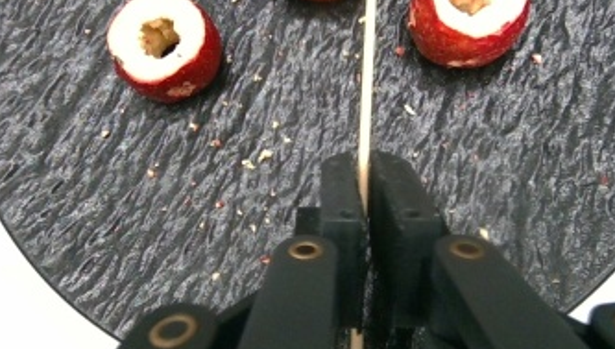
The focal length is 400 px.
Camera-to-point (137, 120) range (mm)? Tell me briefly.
Around 121 mm.
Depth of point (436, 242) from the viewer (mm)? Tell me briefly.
Roughly 70 mm from the viewpoint.
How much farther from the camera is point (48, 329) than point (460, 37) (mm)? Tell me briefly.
By about 28 mm.
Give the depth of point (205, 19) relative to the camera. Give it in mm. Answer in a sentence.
It's about 110 mm away.
